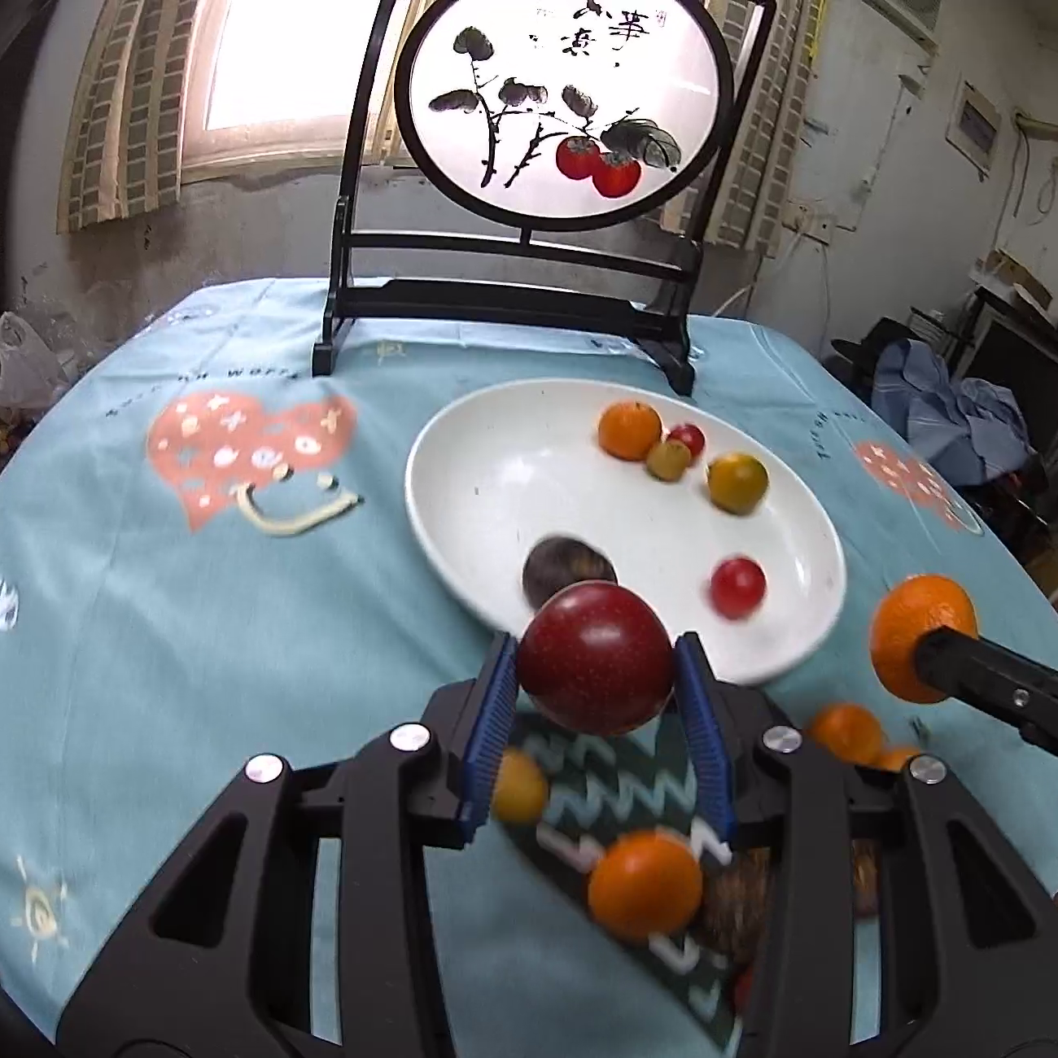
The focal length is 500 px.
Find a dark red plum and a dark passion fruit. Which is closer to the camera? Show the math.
Dark red plum: pixel (594, 658), depth ≈ 10.5 cm
Dark passion fruit: pixel (565, 566), depth ≈ 22.3 cm
Depths: 10.5 < 22.3
Closer: dark red plum
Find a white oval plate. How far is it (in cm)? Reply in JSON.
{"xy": [470, 480], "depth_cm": 28.9}
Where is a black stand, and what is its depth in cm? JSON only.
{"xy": [513, 308], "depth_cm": 45.7}
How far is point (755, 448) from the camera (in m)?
0.358
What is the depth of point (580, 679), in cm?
10.4
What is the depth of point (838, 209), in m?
1.045
